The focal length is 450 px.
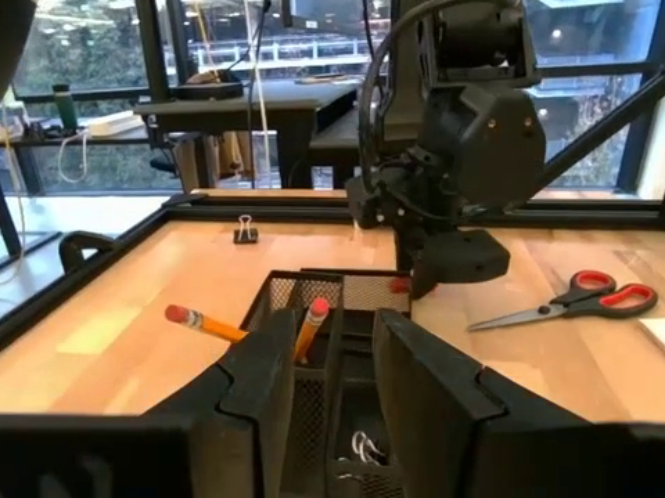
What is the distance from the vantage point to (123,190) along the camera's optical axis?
10.618ft

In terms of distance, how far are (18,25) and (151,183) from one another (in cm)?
334.5

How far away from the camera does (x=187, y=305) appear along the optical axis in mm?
476

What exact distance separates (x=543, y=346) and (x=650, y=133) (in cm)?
314.0

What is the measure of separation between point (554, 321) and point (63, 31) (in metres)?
3.56

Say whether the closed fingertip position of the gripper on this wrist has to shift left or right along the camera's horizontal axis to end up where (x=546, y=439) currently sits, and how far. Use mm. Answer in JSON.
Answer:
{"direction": "right", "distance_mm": 21}

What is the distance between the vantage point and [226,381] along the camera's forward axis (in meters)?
0.07

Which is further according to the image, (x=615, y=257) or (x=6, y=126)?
(x=6, y=126)

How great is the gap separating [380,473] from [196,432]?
25.2 cm

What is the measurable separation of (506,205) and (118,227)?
2852 millimetres

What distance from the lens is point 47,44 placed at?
9.622ft

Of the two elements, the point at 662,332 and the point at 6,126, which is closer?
the point at 662,332

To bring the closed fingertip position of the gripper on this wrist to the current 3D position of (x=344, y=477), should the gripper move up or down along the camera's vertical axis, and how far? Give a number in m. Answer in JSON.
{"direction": "down", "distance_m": 0.114}

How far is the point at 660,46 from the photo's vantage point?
9.432 feet

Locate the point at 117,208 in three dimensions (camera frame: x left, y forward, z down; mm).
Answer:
(1559, 3117, -296)

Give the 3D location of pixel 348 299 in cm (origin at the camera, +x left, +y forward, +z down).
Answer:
(-1.4, 44.0, 4.9)

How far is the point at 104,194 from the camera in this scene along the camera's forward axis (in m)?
3.33

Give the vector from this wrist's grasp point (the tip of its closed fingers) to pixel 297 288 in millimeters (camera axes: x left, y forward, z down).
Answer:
(27, 214, 8)

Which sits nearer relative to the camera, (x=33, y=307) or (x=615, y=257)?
(x=33, y=307)

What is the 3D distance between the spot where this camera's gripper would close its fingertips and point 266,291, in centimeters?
20.4

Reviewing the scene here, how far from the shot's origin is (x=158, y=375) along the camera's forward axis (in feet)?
1.21

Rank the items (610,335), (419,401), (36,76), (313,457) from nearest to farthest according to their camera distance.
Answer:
1. (419,401)
2. (313,457)
3. (610,335)
4. (36,76)

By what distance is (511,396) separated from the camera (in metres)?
0.07

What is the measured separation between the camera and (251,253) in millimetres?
588

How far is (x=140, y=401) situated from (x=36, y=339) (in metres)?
0.16

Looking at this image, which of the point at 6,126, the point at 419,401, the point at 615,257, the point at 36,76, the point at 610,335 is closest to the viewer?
the point at 419,401

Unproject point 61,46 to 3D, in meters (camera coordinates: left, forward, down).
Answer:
(1.868, 2.932, -1.401)
